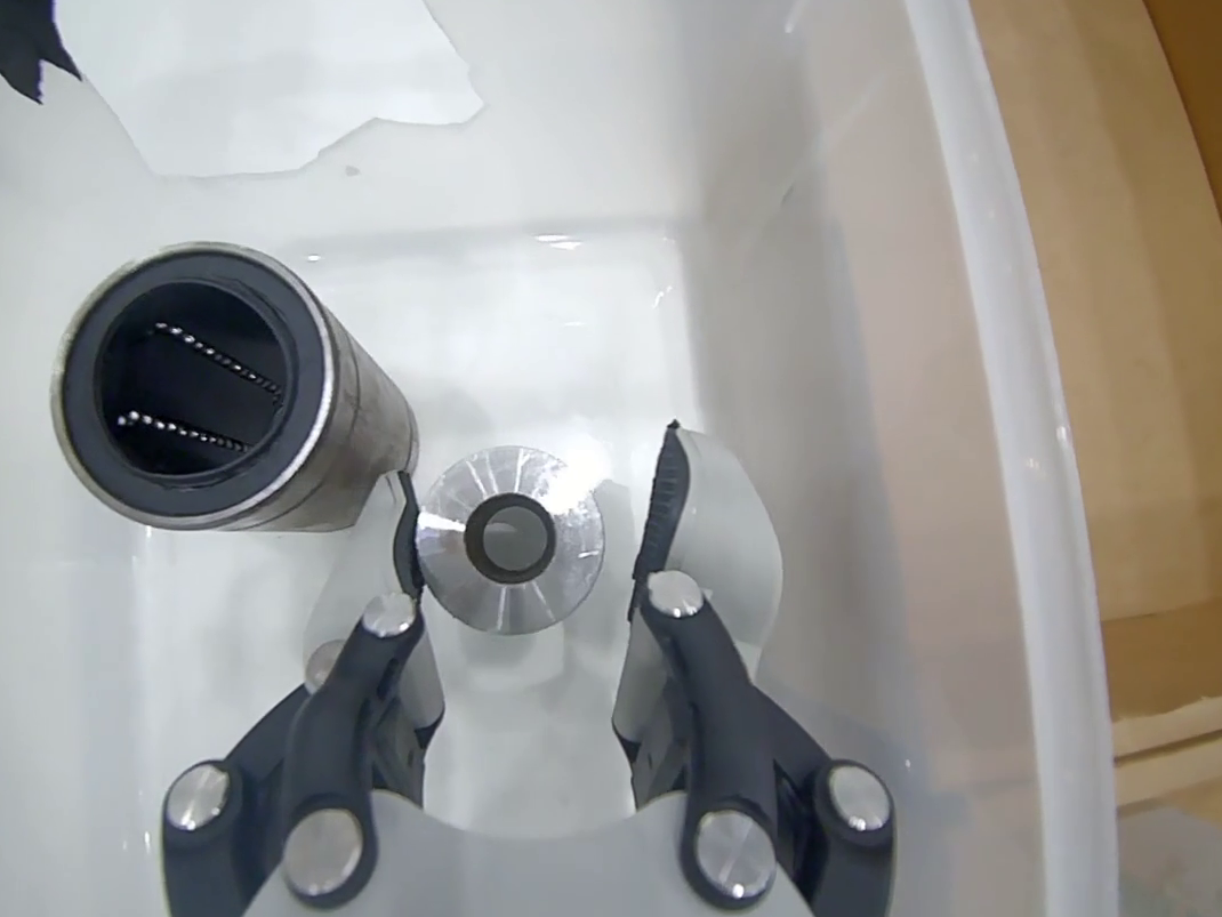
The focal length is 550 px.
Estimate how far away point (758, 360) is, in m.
0.139
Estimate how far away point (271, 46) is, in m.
0.099
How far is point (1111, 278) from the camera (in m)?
0.171
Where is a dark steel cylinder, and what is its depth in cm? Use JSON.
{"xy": [212, 395], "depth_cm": 11.2}
